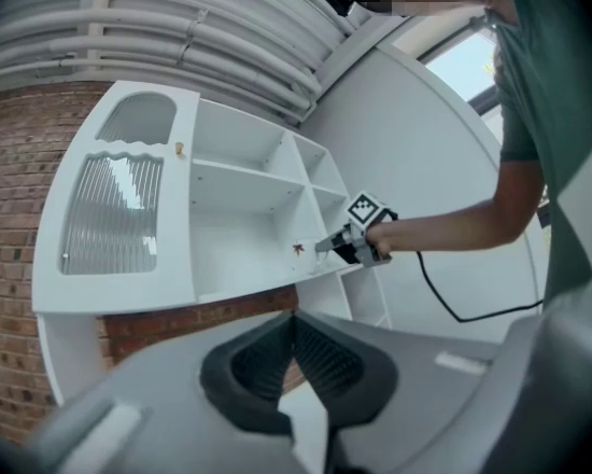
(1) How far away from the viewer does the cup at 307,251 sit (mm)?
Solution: 445 mm from the camera.
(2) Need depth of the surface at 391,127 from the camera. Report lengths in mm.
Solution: Depth: 902 mm.
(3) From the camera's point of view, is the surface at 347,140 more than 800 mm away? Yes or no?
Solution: Yes
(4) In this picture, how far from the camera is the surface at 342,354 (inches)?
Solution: I'd estimate 2.6 in.
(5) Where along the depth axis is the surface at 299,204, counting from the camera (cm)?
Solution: About 62.5 cm.
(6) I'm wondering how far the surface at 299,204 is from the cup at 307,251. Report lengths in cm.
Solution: About 24.7 cm apart.
